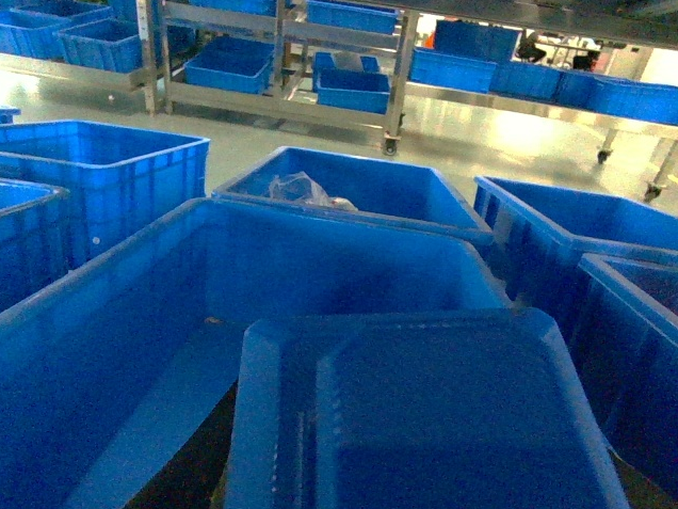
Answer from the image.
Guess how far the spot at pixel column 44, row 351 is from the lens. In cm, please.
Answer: It's about 25.7 centimeters away.
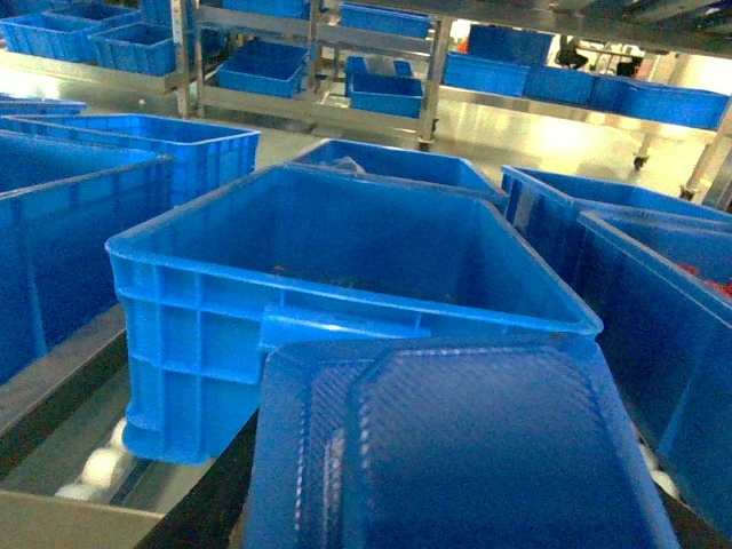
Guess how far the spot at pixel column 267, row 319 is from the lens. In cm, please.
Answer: It's about 26.5 centimeters away.
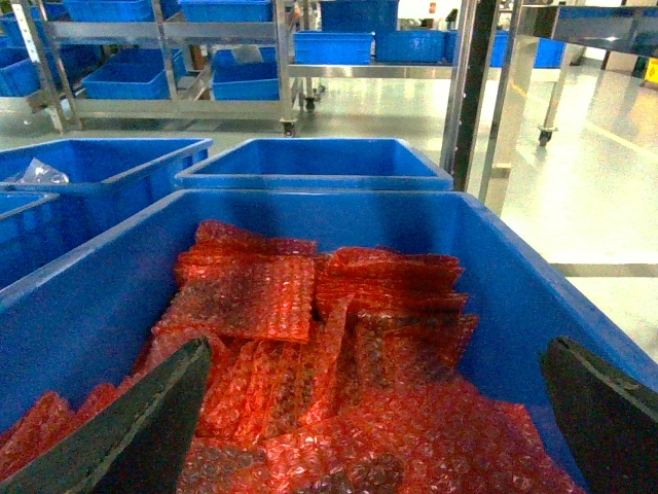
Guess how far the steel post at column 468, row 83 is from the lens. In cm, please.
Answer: It's about 69.3 centimeters away.
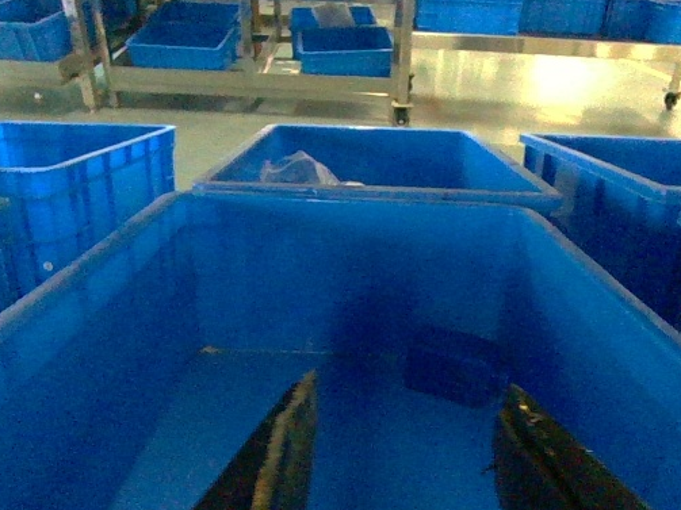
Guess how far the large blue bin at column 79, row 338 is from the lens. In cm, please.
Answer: It's about 30.4 centimeters away.
